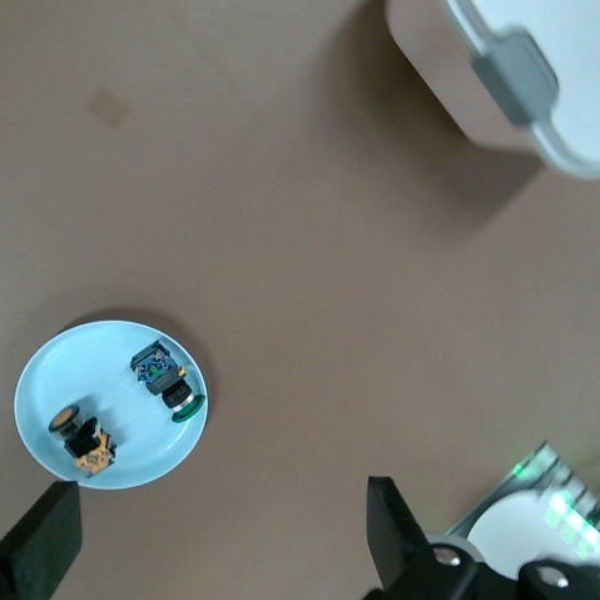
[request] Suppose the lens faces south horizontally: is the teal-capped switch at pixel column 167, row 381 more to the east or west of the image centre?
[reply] East
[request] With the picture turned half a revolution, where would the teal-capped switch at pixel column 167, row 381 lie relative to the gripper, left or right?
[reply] Right
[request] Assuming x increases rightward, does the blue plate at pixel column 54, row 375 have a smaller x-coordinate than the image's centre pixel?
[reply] Yes
